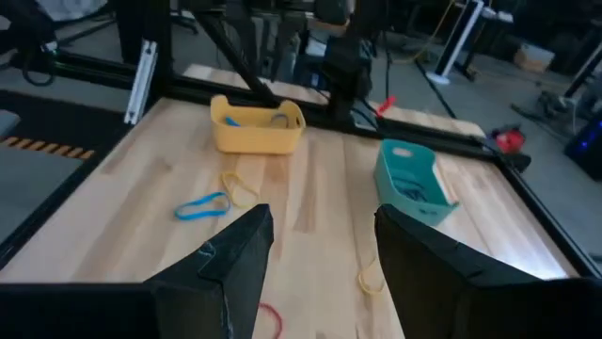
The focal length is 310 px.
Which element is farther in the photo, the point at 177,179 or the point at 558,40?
the point at 558,40

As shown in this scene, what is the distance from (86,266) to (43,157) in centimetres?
145.2

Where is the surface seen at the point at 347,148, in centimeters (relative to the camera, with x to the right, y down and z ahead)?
(9.5, -4.0, 59.9)

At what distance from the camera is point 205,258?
6.6 centimetres

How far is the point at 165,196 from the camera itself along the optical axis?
1.353 feet

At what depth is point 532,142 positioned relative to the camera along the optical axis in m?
3.03

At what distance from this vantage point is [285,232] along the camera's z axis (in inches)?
16.01

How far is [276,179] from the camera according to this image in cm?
48.7

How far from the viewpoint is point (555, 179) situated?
2.52 m

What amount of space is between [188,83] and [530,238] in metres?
0.69

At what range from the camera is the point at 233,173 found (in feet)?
1.56

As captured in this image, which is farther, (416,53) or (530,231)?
(416,53)

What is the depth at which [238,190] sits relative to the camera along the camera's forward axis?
449mm

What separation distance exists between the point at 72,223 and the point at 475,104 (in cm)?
389.1

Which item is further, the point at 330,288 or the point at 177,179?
the point at 177,179

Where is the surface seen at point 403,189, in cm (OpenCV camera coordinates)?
(18.0, 3.6, 52.6)

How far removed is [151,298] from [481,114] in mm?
3794

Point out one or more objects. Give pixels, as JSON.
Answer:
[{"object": "yellow basket", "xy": [258, 127]}, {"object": "blue band", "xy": [200, 206]}]
